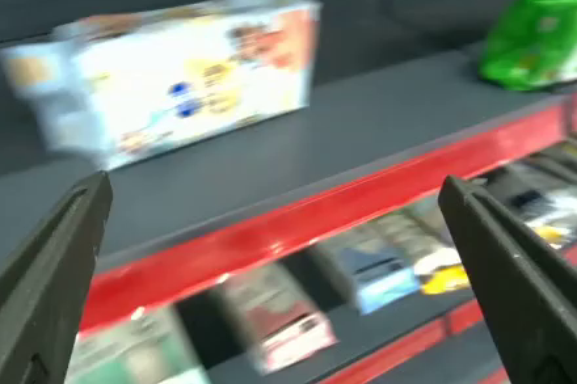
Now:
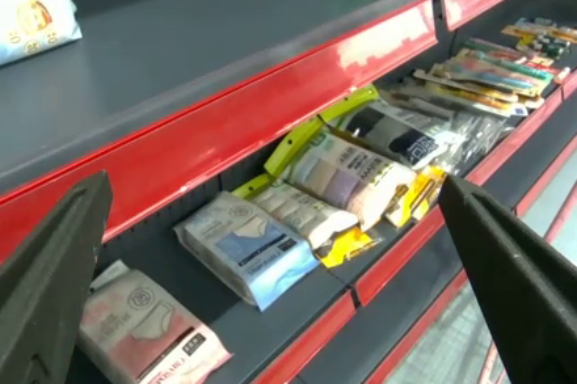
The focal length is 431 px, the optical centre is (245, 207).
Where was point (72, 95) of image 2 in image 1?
[305, 154]
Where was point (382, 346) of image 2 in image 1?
[461, 379]
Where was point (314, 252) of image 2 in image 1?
[417, 278]
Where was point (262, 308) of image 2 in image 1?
[365, 312]
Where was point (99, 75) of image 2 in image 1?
[319, 141]
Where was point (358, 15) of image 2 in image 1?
[500, 120]
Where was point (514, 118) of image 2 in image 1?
out of view
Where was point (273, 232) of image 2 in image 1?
[386, 253]
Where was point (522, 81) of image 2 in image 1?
out of view
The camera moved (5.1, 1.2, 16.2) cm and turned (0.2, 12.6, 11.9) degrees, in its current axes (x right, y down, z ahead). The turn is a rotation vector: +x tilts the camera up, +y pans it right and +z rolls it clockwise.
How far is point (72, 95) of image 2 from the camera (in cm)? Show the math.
In image 1: (305, 154)
Lens distortion: small
With the camera's turn undone = (305, 154) rotated by (-0.2, -12.6, -11.9) degrees = (198, 154)
Parallax in x = 198 - 72 = 126 px
Pixels from centre = 198 - 245 = -47 px
Depth = (focal length * move right - pixels from centre * move ahead) / parallax = (431 * 5.1 - (-47) * 16.2) / 126 = (2198.1 - (-761.4)) / 126 = 2959.5 / 126 = 23.5 cm
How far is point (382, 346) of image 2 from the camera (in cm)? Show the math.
In image 1: (461, 379)
Lens distortion: small
With the camera's turn undone = (461, 379) rotated by (-0.2, -12.6, -11.9) degrees = (381, 331)
Parallax in y = 331 - 346 = -15 px
Pixels from centre = 331 - 207 = 124 px
Depth = (focal length * move down - pixels from centre * move ahead) / parallax = (431 * 1.2 - 124 * 16.2) / (-15) = (517.2 - 2008.8) / (-15) = -1491.6 / (-15) = 99.4 cm
